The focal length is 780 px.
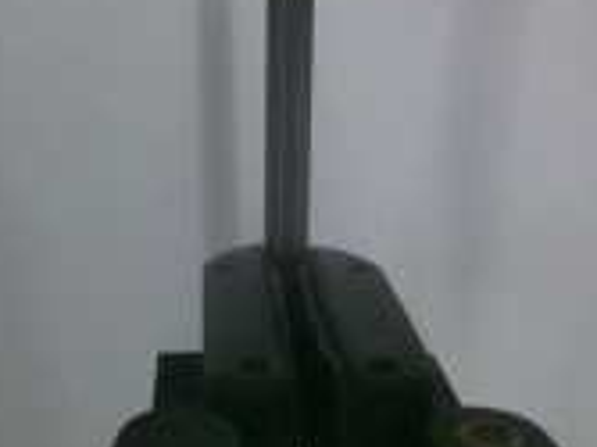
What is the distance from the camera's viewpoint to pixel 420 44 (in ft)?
0.498

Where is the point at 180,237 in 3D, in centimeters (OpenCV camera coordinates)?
(-2.3, 0.3, 15.0)

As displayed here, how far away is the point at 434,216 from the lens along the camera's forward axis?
150mm

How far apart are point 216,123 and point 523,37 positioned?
0.060 m

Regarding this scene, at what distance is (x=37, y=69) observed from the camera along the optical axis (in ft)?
0.497

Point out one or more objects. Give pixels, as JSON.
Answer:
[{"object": "pen", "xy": [287, 51]}]

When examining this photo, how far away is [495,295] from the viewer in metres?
0.150

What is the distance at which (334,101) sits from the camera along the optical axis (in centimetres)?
15.1

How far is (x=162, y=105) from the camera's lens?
0.496 feet

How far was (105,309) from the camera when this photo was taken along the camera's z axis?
0.149m

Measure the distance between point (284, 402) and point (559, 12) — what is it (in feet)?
0.354

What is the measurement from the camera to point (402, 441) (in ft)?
0.241

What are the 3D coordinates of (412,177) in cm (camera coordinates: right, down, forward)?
(2.1, -0.9, 15.1)

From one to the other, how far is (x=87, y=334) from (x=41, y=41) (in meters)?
0.059
